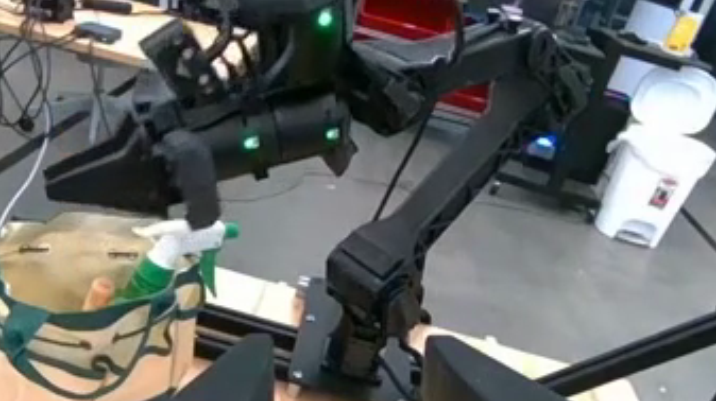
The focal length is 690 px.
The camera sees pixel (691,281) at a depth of three hundred sixty-four centimetres.
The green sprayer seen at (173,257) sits fifty-eight centimetres from the camera.
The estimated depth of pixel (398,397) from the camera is sixty-eight centimetres.
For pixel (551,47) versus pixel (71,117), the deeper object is pixel (71,117).
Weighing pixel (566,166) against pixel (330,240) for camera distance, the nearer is pixel (330,240).
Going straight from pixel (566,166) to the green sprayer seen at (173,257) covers three hundred seventy-six centimetres.
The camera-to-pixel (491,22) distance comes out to sixty-five centimetres.
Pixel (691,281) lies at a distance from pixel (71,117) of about three hundred twenty-two centimetres.
